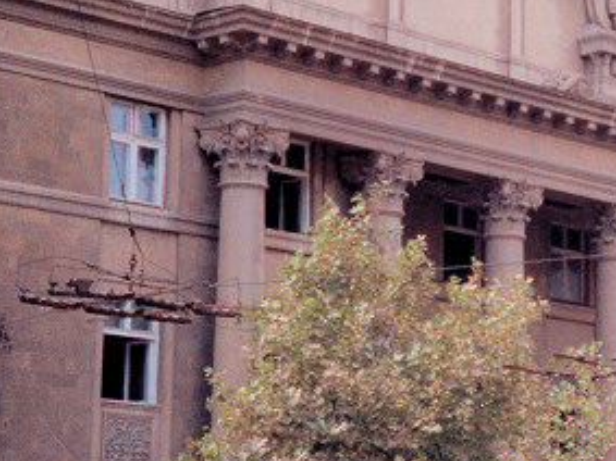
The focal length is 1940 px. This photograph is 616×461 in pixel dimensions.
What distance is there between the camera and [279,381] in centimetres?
2683

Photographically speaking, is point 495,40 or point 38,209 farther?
point 495,40

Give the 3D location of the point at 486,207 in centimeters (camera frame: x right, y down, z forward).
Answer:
(384, -49, 4173)

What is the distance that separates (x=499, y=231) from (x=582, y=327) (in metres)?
4.82

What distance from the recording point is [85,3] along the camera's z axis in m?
35.6

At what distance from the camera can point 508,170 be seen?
135 feet

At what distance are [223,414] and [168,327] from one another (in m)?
9.44

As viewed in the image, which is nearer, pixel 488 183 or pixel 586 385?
pixel 586 385

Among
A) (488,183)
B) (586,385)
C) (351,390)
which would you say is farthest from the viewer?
(488,183)

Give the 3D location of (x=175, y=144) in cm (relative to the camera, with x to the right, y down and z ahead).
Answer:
(-252, -164, 3733)

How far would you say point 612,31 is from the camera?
144 ft

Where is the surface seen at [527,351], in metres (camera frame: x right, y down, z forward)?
(3.18, 1.75, 27.99)

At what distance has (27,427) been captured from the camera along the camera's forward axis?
3433 cm

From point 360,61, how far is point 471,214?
676 centimetres

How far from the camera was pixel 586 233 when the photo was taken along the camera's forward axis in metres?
45.7

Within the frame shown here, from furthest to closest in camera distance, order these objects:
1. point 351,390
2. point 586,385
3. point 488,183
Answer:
point 488,183
point 586,385
point 351,390

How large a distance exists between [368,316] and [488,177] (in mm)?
14761

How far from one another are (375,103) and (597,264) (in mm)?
7971

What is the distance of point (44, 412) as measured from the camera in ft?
114

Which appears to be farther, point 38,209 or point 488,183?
point 488,183

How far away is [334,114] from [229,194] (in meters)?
2.81

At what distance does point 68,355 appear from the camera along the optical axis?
35.1 meters

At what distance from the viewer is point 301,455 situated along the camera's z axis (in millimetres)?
26221
